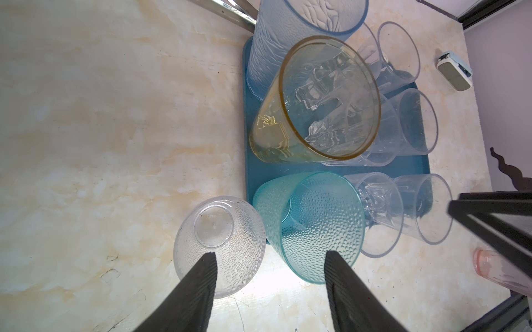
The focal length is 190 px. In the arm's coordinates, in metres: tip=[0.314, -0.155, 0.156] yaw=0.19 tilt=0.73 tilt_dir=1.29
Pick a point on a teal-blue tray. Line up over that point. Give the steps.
Teal-blue tray: pixel (261, 172)
Going straight down, the gripper lands at: (224, 224)
Offset right in the picture ≈ 0.046 m
Offset up in the picture ≈ 0.059 m
Picture right, in the arm's axes = (cos(yaw), sin(yaw)) = (cos(0.19), sin(0.19)) = (0.982, 0.189)
Picture up, in the arm's axes = (-sin(yaw), cos(yaw)) = (-0.189, 0.982)
Move = offset right × picture right + offset up × picture up = 0.046 × (0.982, 0.189) + 0.059 × (-0.189, 0.982) = (0.034, 0.067) m
Goal = tip + move = (0.314, -0.155) + (0.034, 0.067) = (0.348, -0.088) m
Distance to move = √(0.034² + 0.067²) = 0.075 m
Already lined up (within 0.02 m)? 0.075 ≥ 0.02, so no
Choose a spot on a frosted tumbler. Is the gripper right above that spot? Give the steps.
Frosted tumbler: pixel (307, 205)
Going straight down, the gripper lands at: (224, 224)
Offset right in the picture ≈ 0.089 m
Offset up in the picture ≈ 0.020 m
Picture right, in the arm's axes = (cos(yaw), sin(yaw)) = (cos(0.19), sin(0.19)) = (0.982, 0.189)
Picture up, in the arm's axes = (-sin(yaw), cos(yaw)) = (-0.189, 0.982)
Move = offset right × picture right + offset up × picture up = 0.089 × (0.982, 0.189) + 0.020 × (-0.189, 0.982) = (0.084, 0.036) m
Goal = tip + move = (0.314, -0.155) + (0.084, 0.036) = (0.398, -0.119) m
Distance to move = √(0.084² + 0.036²) = 0.091 m
Lined up (within 0.02 m)? 0.091 ≥ 0.02, so no
